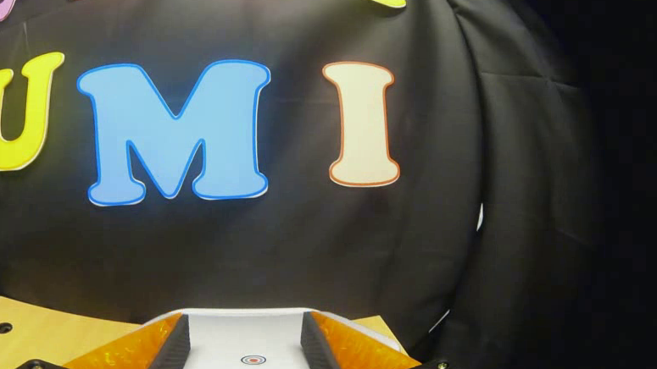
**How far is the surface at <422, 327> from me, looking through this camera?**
706 mm

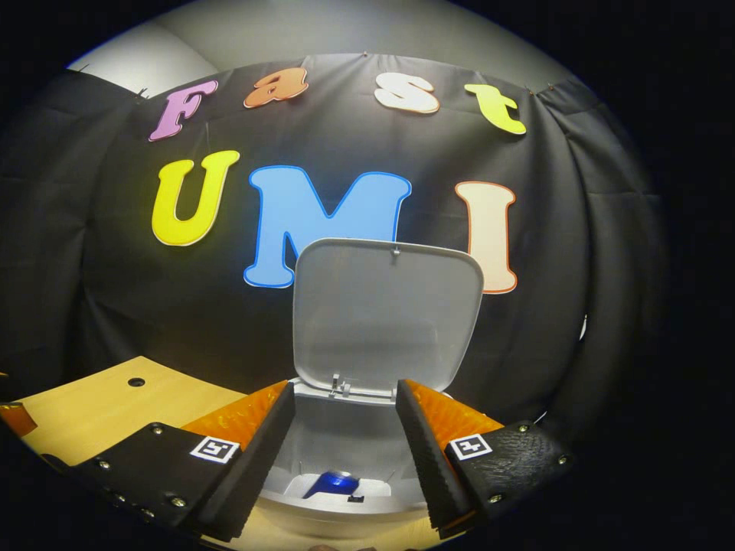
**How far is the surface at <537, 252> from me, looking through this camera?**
504 mm

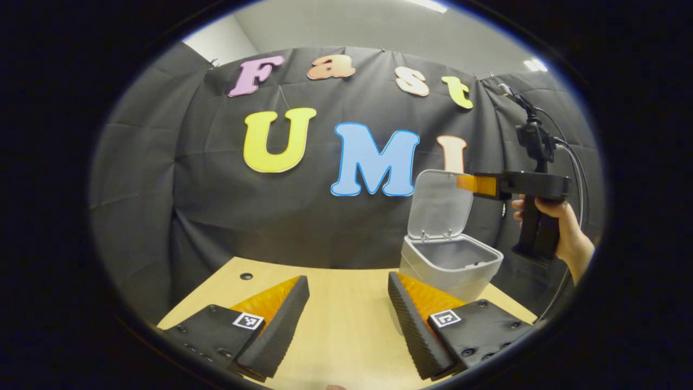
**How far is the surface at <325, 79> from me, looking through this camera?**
593 mm

